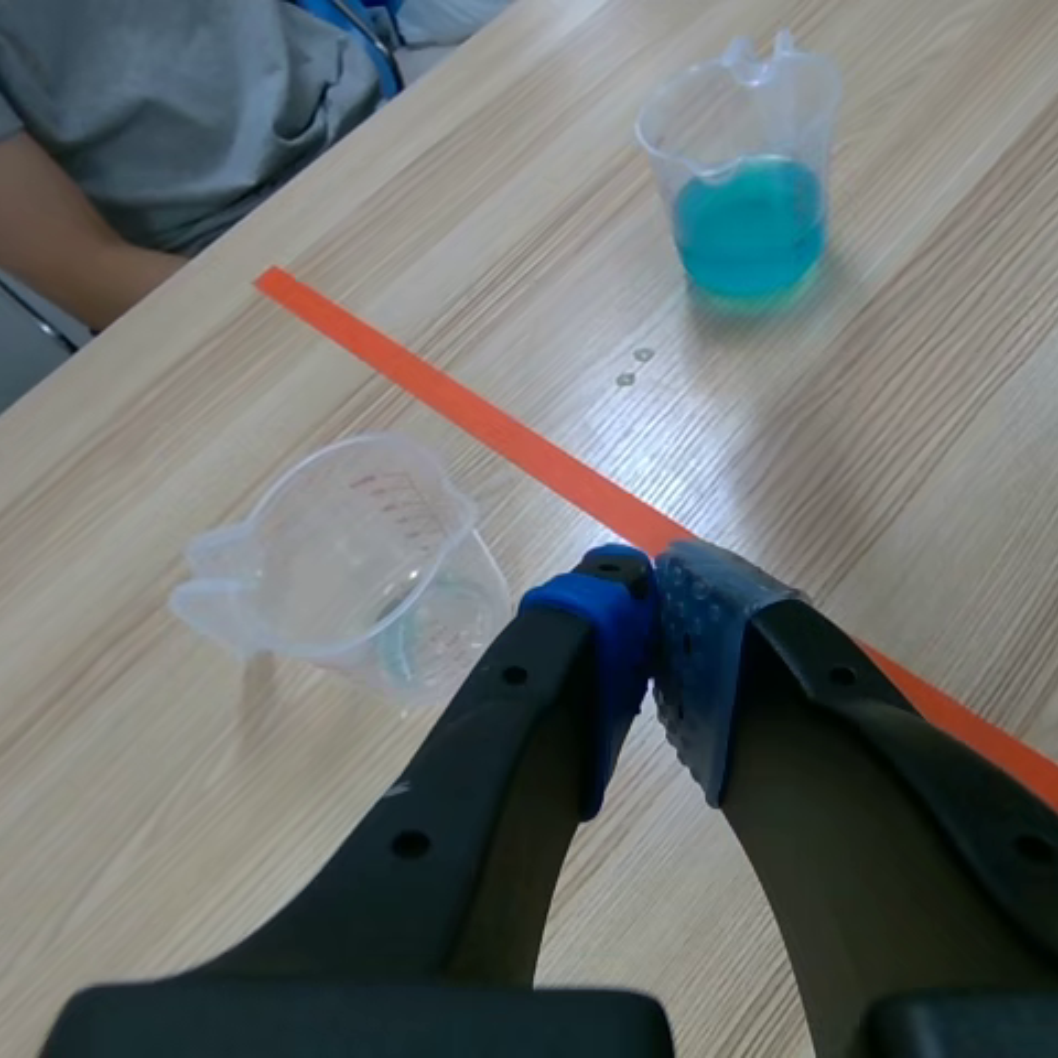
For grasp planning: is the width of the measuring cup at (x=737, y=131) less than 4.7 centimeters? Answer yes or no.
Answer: no
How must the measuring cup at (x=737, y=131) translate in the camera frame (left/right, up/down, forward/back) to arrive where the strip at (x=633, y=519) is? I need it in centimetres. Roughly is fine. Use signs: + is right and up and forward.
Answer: -6, -20, -5
